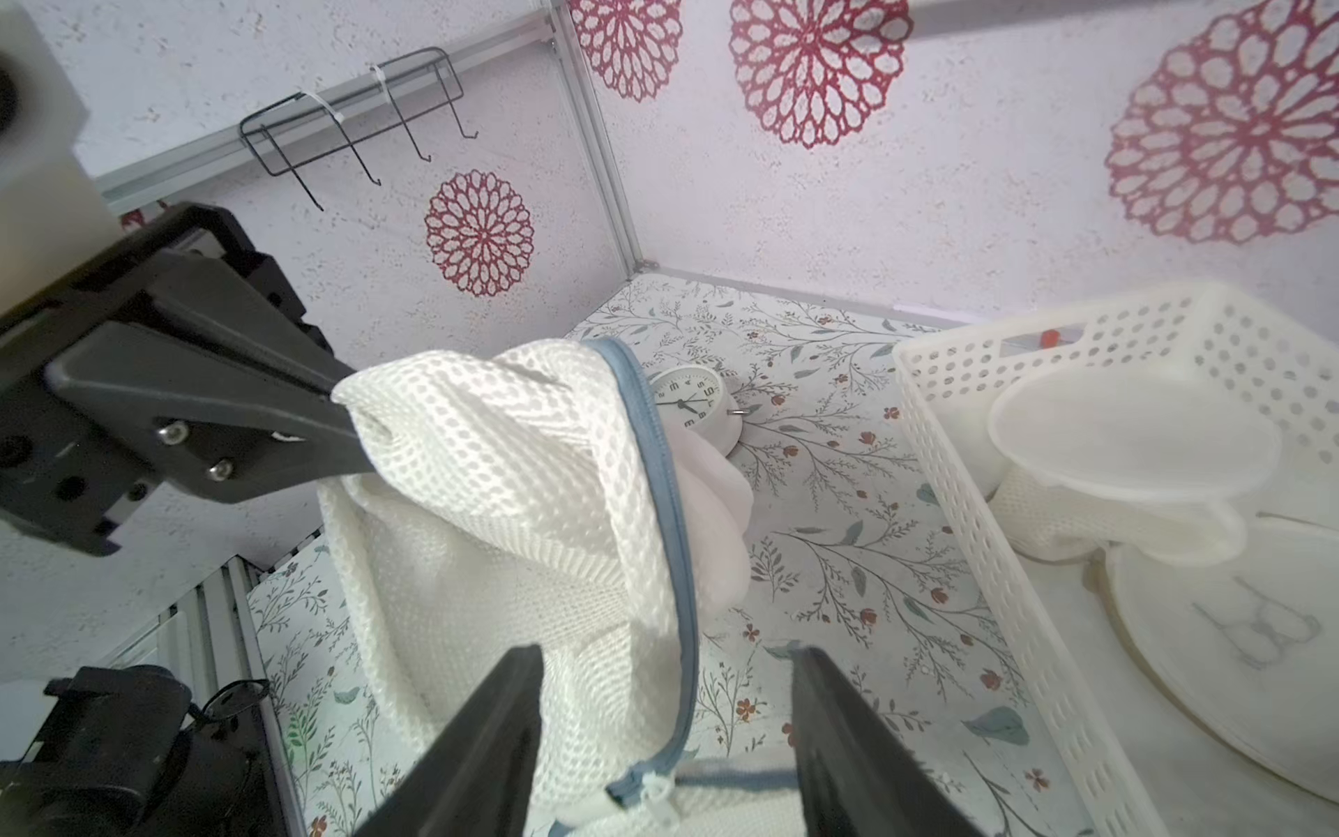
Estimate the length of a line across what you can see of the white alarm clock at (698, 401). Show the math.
Physical size ≈ 11.4 cm
Edges: (653, 377), (741, 424)
Apparent size = √((741 − 653)² + (424 − 377)²) = 100 px
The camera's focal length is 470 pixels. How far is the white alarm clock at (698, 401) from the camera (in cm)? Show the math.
Depth = focal length × physical size ÷ apparent size = 470 × 11.4 ÷ 100 = 53.6 cm
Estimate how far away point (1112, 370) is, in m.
0.420
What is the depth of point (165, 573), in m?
0.567
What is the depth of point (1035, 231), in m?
0.481
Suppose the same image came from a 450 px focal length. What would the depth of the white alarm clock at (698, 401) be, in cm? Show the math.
Depth = focal length × physical size ÷ apparent size = 450 × 11.4 ÷ 100 = 51.3 cm
